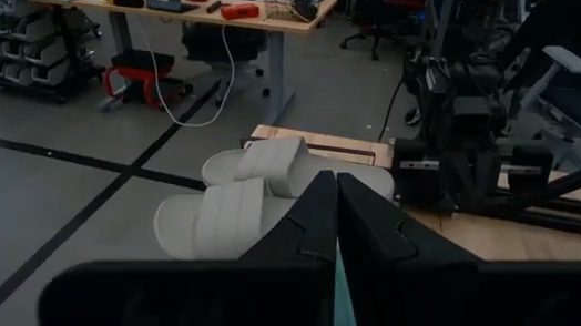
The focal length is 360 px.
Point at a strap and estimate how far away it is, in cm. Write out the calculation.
Position in the image: (227, 225)
Edge pixels: (197, 218), (261, 218)
Span in the image = 261 - 197 = 64 px
Physical span ≈ 7.1 cm
Depth = focal length × physical span / span in the image = 360 × 7.1 / 64 = 39.9 cm
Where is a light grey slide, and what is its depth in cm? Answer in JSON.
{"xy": [276, 160], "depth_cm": 46.3}
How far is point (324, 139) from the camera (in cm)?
85.8
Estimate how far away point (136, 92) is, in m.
2.648
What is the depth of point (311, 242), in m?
0.064
